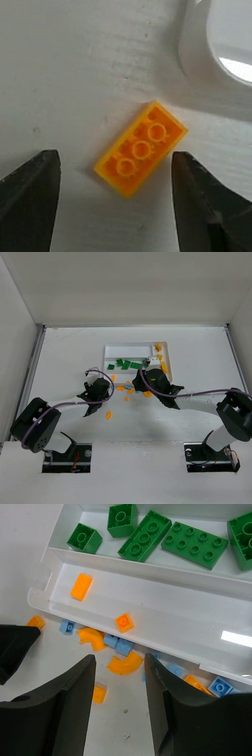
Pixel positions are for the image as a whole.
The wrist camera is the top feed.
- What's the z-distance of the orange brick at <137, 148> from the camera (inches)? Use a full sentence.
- Measured from the camera, the orange brick at <137, 148> is 6.0 in away.
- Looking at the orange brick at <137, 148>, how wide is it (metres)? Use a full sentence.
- From the image, the width of the orange brick at <137, 148> is estimated at 0.017 m.
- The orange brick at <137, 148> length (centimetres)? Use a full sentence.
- The maximum extent of the orange brick at <137, 148> is roughly 3.2 cm.
